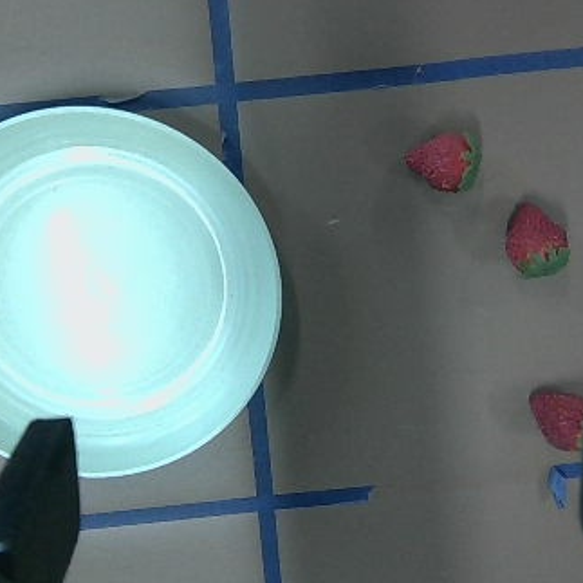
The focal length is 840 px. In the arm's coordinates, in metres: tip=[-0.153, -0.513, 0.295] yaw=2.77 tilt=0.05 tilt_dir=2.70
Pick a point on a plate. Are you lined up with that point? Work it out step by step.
Plate: pixel (85, 291)
Spot straight below the gripper: (272, 190)
Error right in the image ≈ -0.101 m
Error up in the image ≈ -0.051 m
Image right, in the arm's axes = (cos(yaw), sin(yaw)) = (cos(2.77), sin(2.77)) = (-0.932, 0.363)
Image up, in the arm's axes = (-sin(yaw), cos(yaw)) = (-0.363, -0.932)
Move = error right · image right + error up · image up = -0.101 · (-0.932, 0.363) + (-0.051) · (-0.363, -0.932) = (0.113, 0.011) m
New position = tip + move = (-0.153, -0.513) + (0.113, 0.011) = (-0.040, -0.502) m
Distance to move = √(0.113² + 0.011²) = 0.114 m
Lined up (within 0.02 m)? 0.114 ≥ 0.02, so no
